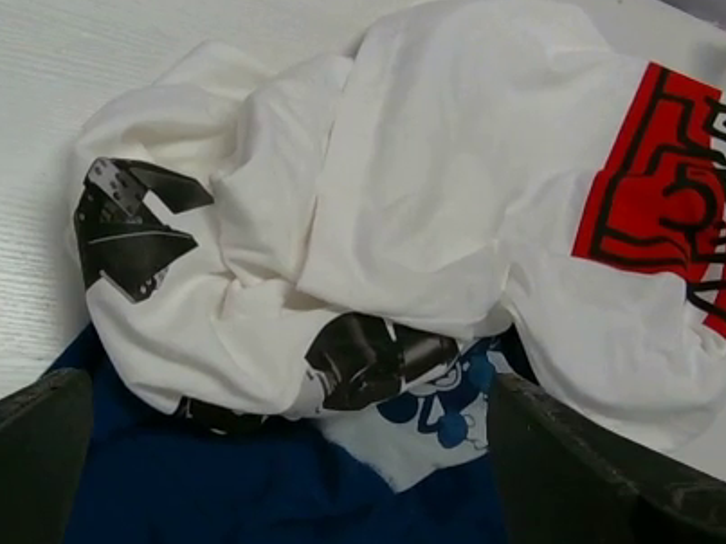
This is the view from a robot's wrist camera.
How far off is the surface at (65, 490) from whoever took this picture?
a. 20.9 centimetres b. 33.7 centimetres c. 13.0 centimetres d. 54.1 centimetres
c
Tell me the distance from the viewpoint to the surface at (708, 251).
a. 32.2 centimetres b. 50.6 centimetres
b
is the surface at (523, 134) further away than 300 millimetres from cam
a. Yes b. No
a
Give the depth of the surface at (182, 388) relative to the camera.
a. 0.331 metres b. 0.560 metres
a
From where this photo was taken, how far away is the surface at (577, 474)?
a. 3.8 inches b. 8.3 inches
a
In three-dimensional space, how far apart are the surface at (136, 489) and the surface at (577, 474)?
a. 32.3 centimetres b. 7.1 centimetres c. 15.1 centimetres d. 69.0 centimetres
a
